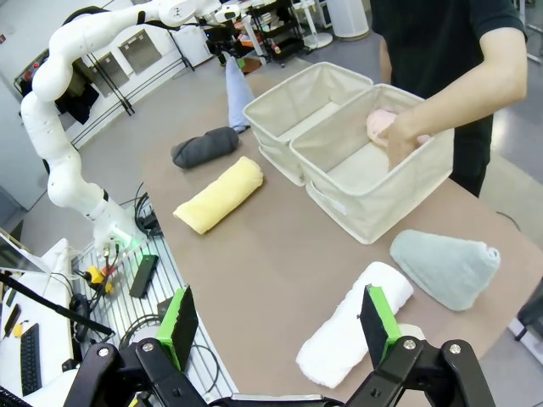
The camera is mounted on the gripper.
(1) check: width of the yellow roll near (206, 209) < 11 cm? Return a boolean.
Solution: true
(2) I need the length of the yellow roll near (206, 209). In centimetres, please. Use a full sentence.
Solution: The longest visible dimension of the yellow roll near (206, 209) is 21.7 cm.
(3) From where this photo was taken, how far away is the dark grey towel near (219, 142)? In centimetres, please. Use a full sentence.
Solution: From the lens, the dark grey towel near (219, 142) is about 85.9 cm away.
